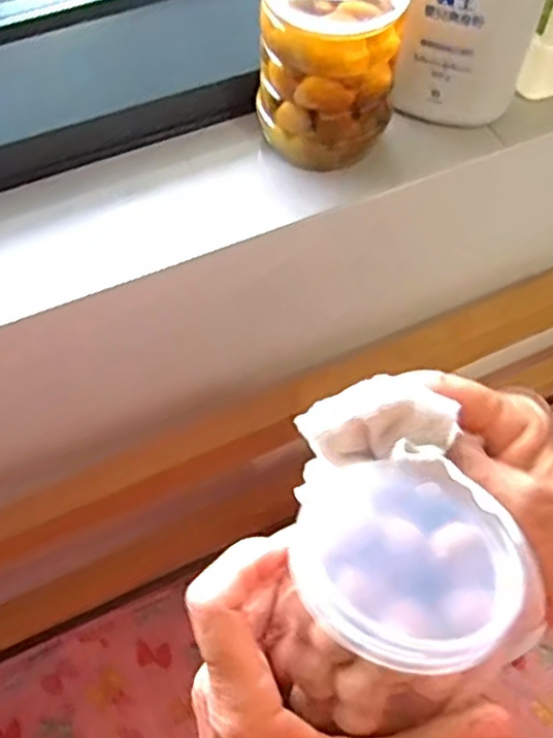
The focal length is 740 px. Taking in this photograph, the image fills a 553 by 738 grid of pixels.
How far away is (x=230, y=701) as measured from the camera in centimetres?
24.3

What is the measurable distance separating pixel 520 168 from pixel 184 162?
13.21 inches

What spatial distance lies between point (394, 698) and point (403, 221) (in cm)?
48.1

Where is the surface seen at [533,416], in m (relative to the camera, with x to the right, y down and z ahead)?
(0.100, 0.019, 0.289)

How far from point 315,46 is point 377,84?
4.6 cm

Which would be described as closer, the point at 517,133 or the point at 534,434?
the point at 534,434

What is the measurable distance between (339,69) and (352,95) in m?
0.019

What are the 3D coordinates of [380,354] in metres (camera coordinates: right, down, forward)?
(0.077, -0.011, 0.554)

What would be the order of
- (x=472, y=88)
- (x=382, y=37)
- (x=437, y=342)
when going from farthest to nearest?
(x=437, y=342)
(x=472, y=88)
(x=382, y=37)

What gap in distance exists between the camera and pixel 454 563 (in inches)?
10.06

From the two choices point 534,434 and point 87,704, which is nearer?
point 534,434

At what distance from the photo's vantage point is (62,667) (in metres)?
0.704

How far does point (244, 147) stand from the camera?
0.496 m

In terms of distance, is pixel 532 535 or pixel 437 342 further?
pixel 437 342

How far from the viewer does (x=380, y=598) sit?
253mm

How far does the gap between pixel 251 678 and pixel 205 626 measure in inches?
0.92

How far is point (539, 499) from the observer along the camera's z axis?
0.875ft

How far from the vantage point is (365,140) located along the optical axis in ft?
1.461

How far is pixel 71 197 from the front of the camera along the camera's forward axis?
1.711ft

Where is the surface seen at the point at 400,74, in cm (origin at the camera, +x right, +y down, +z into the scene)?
(7.4, -17.6, 45.1)

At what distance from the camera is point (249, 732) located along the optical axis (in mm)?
242

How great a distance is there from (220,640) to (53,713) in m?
0.537

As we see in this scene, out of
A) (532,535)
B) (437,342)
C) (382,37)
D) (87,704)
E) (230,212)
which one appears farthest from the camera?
(87,704)
